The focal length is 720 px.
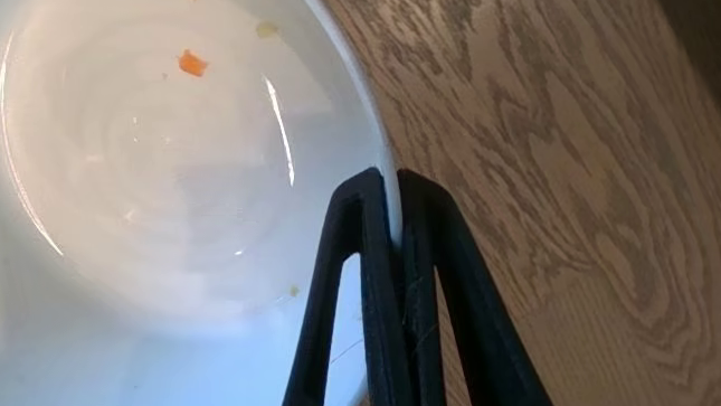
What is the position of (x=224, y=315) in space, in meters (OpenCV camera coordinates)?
(-0.036, 0.029, 0.184)

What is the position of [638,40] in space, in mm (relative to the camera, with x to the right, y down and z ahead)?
(223, -130, 588)

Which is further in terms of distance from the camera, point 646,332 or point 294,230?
point 646,332

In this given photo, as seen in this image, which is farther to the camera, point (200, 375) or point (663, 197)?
point (663, 197)

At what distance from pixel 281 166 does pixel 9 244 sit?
0.07 metres

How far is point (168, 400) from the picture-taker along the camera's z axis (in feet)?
0.58

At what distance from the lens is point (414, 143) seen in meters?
0.61

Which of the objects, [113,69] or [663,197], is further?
[663,197]

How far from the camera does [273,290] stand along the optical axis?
17.9 cm

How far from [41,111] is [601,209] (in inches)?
21.47

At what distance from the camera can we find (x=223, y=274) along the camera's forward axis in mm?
182

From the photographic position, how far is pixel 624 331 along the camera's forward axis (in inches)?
26.47

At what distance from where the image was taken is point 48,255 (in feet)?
0.59

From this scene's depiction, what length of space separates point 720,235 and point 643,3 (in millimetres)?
220

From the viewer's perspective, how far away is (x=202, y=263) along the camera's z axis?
18.2cm

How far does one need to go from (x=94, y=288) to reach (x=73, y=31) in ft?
0.22

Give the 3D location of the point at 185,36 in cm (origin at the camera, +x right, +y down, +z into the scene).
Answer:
(-3.9, -3.7, 15.9)

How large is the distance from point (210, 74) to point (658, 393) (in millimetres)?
657

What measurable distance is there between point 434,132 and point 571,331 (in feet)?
0.76

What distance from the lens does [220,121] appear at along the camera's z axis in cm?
16.6

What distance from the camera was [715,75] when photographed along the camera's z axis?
60.0 centimetres
